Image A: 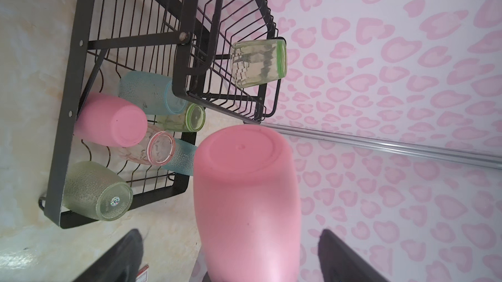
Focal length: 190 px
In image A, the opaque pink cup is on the left.
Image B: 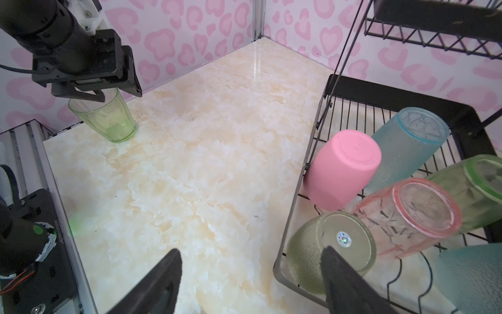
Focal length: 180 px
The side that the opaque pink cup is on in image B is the right.
